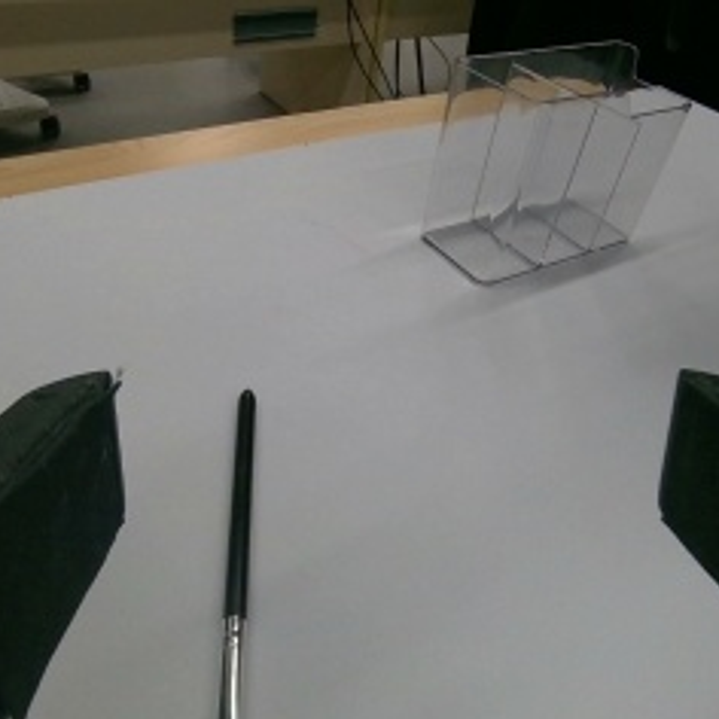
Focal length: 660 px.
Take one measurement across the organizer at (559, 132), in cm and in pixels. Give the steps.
Real size ≈ 12.6 cm
Edge pixels: (537, 265), (579, 47)
Apparent size = √((579 - 537)² + (265 - 47)²) = 222 px
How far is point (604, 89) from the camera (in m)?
0.379
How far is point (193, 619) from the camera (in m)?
0.204
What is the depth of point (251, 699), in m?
0.188
